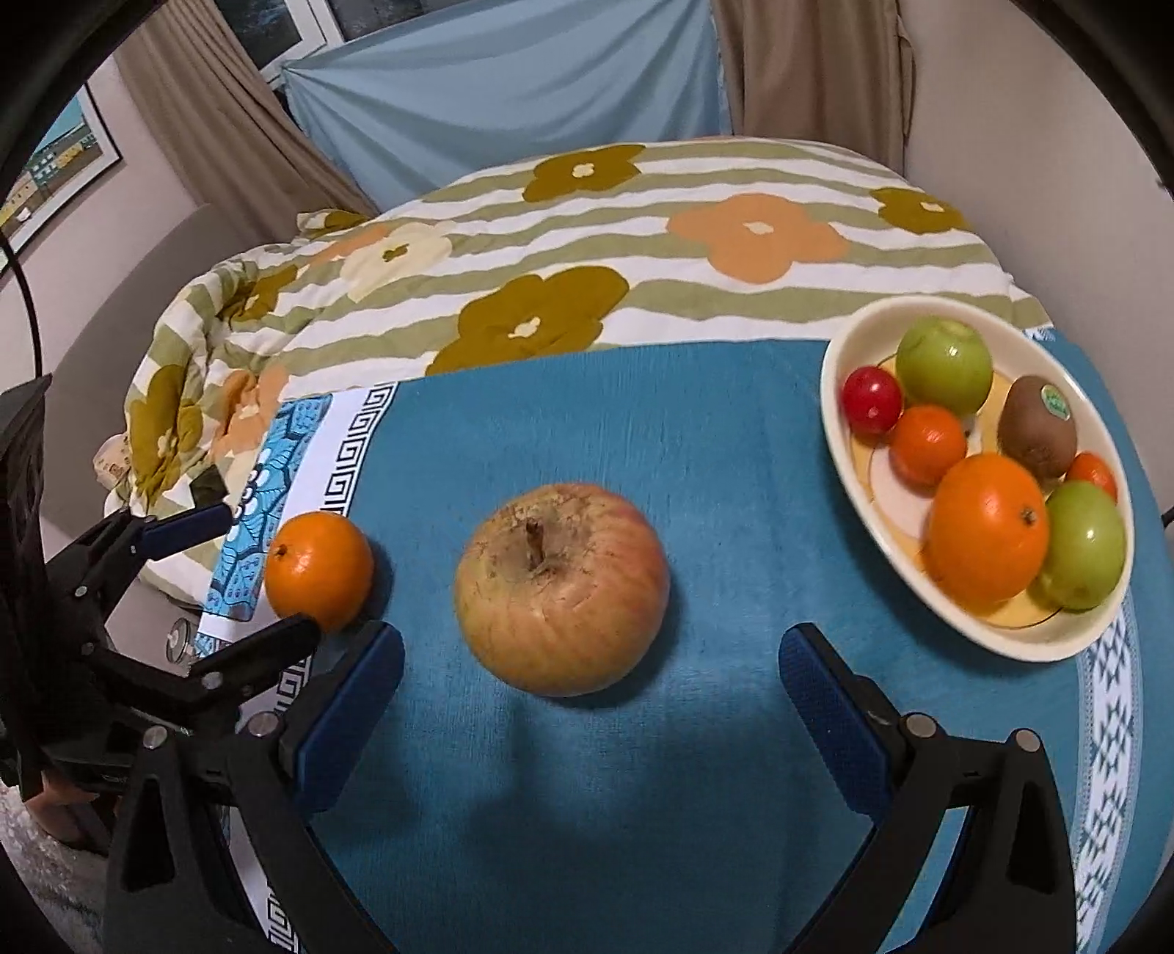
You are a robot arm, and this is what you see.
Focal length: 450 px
Wider than 0.14m? I mean the large russet apple at x=560, y=588.
no

What's the range from the camera to the green fruit at x=943, y=359? Use m.
0.147

